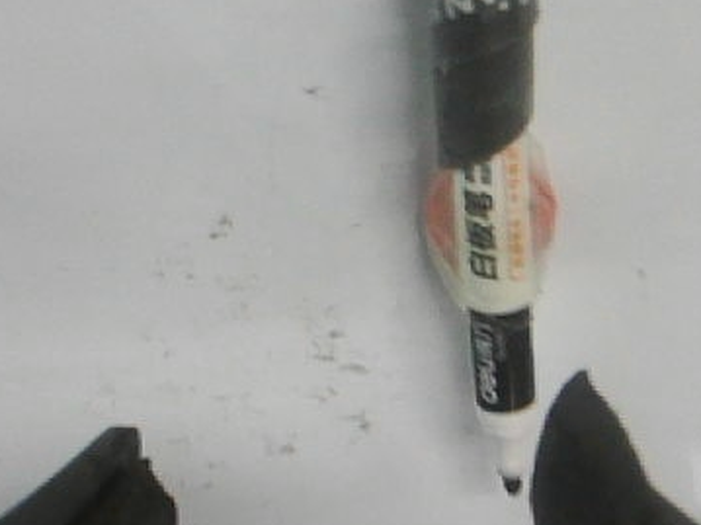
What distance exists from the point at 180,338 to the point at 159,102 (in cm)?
6.2

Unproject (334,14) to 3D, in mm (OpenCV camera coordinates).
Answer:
(-3, -53, 207)

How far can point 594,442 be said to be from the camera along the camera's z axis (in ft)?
0.348

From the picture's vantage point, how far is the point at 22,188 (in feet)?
0.757

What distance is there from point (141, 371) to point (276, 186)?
6.5 centimetres

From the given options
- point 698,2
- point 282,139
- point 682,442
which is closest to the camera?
point 698,2

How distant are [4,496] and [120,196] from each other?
0.337 feet

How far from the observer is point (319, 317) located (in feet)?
0.788

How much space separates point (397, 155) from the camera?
220 millimetres

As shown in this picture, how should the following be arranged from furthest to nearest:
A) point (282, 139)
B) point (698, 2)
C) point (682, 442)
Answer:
1. point (682, 442)
2. point (282, 139)
3. point (698, 2)

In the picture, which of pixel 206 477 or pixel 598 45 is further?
pixel 206 477

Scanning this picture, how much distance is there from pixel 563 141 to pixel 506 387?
2.24 inches

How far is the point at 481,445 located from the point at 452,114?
102mm

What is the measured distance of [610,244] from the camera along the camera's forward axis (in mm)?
226

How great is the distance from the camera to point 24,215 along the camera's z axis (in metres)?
0.234

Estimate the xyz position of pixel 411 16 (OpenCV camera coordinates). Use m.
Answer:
(0.013, -0.053, 0.206)

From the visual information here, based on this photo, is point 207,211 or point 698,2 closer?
point 698,2

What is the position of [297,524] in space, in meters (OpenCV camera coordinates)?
(-0.015, 0.074, 0.269)

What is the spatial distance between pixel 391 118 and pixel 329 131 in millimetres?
15

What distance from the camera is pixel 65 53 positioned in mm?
215

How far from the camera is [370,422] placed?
253 mm

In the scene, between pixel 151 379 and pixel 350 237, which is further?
pixel 151 379

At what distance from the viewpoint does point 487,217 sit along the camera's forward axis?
0.647ft
